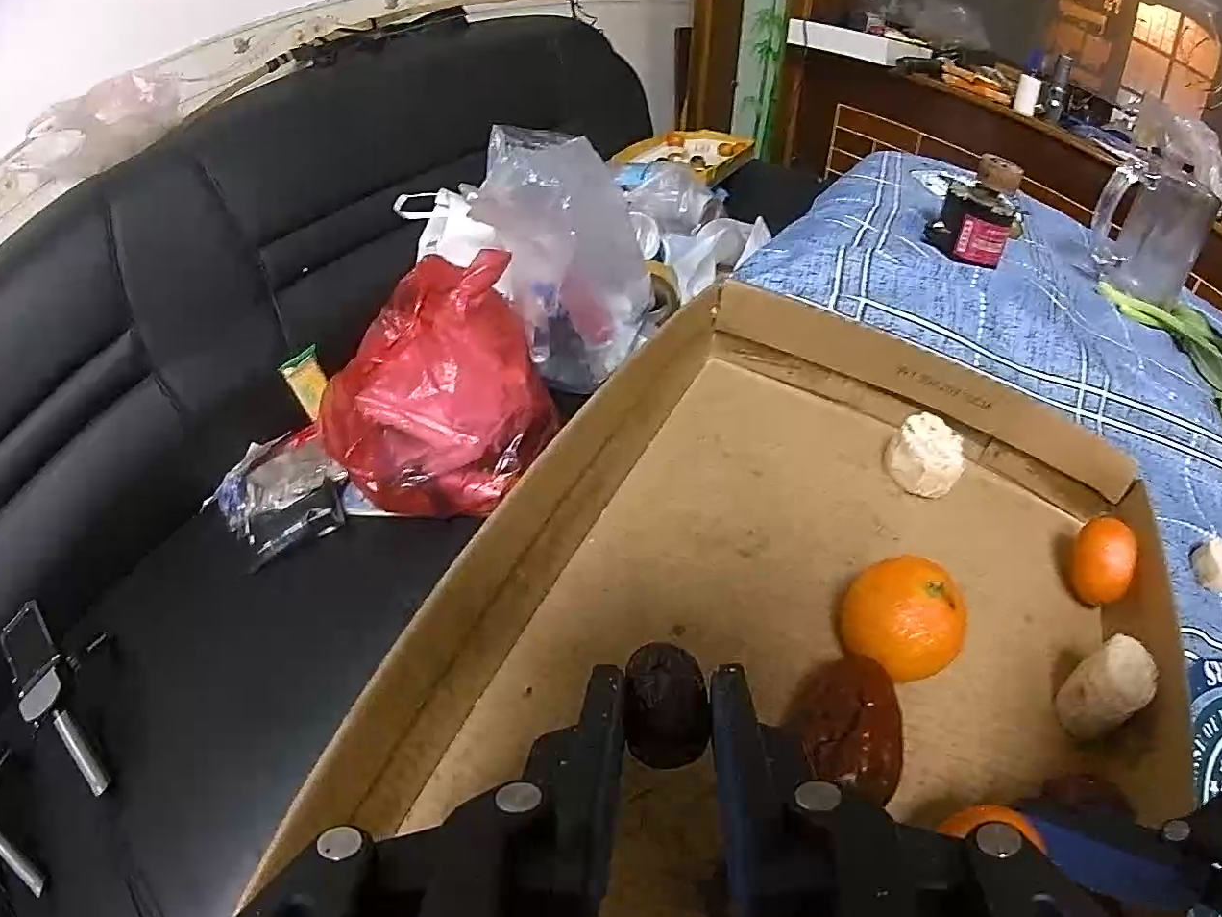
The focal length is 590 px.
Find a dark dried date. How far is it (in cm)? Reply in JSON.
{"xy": [664, 705], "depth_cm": 11.3}
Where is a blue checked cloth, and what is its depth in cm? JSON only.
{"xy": [1008, 313], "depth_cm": 28.9}
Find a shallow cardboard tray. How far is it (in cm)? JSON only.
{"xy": [518, 554], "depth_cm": 14.8}
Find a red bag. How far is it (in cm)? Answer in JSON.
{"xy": [431, 409], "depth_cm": 51.7}
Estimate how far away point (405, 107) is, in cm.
68.5
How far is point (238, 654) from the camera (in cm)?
51.3
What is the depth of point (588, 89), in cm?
91.3
